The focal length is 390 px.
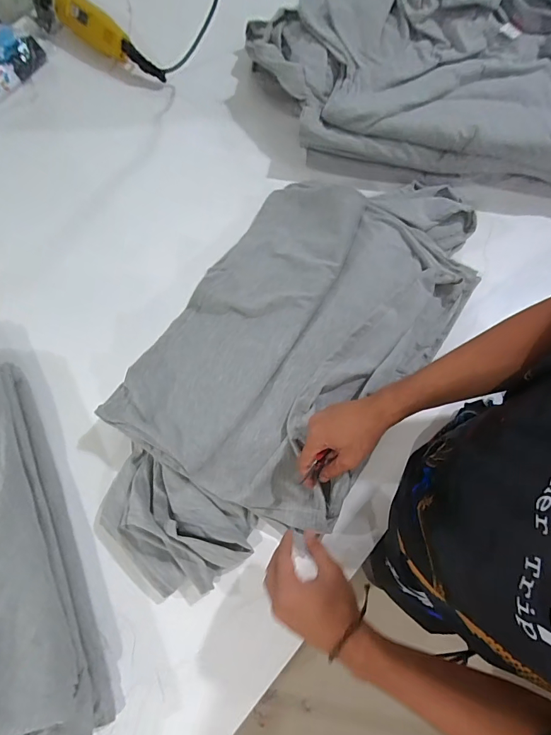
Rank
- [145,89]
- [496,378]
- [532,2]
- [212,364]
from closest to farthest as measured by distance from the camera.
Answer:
[496,378] → [212,364] → [532,2] → [145,89]

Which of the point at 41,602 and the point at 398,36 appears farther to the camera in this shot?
the point at 398,36

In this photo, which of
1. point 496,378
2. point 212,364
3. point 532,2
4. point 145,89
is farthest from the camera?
point 145,89

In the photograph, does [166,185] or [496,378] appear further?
[166,185]

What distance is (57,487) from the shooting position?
1.873 feet

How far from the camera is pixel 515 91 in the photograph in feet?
2.284

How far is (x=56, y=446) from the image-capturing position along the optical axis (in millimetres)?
594

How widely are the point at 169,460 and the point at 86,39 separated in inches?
34.75

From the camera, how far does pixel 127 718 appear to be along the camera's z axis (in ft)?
1.470

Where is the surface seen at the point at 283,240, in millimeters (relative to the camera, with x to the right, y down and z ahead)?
(18, -194, 672)

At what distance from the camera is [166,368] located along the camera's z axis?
1.916 ft

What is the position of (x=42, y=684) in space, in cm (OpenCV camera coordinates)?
(-26.7, 37.0, 42.1)

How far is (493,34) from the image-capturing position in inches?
27.78

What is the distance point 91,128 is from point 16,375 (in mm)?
497

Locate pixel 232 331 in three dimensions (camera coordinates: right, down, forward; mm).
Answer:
(-61, -45, 608)

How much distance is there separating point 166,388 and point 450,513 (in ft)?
1.322

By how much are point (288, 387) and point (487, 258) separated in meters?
0.411

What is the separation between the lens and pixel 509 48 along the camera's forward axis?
27.71 inches

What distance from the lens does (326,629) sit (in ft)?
1.170

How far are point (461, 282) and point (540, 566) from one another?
1.621 feet

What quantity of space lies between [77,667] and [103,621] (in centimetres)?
5.4

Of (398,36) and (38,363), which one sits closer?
(38,363)

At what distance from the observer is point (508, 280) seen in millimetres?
670
